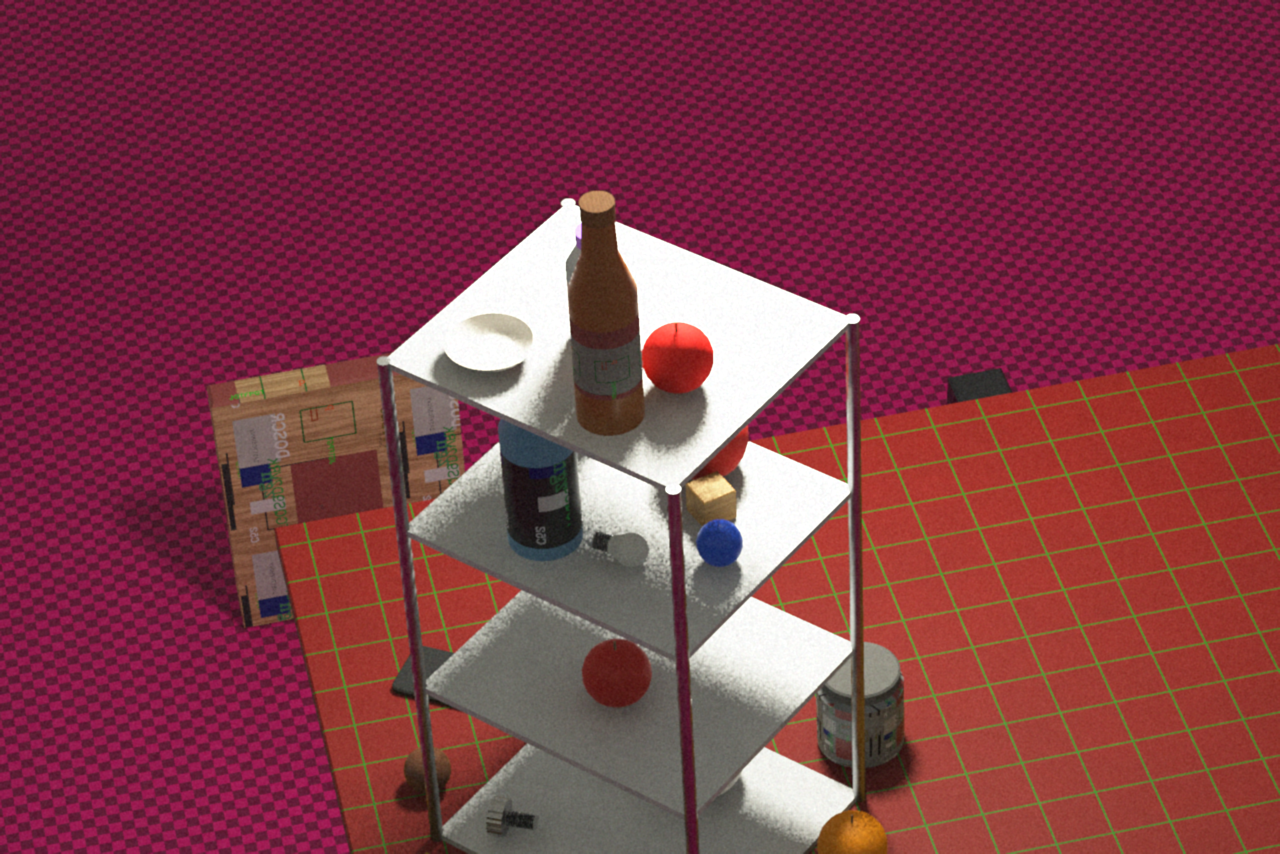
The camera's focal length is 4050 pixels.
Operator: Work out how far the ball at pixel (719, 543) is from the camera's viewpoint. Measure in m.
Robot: 3.63m
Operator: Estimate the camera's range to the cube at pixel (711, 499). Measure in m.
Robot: 3.68m
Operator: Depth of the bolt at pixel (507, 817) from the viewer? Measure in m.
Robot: 3.96m
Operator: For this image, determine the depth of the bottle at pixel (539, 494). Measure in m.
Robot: 3.62m
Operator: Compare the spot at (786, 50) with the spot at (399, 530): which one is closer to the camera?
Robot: the spot at (399, 530)
